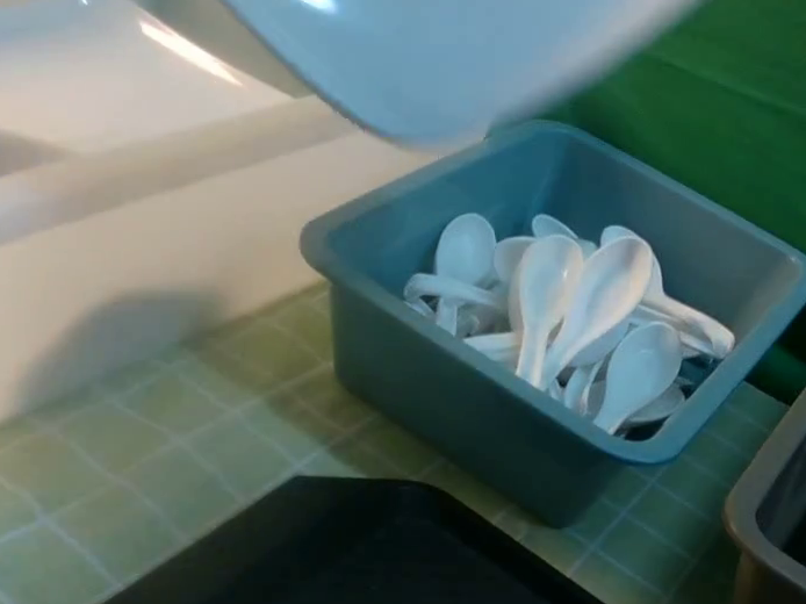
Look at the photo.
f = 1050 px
farther one between the plate @ (60, 67) and the spoon @ (643, 367):
The plate.
the spoon @ (643, 367) width (real):
1.5 in.
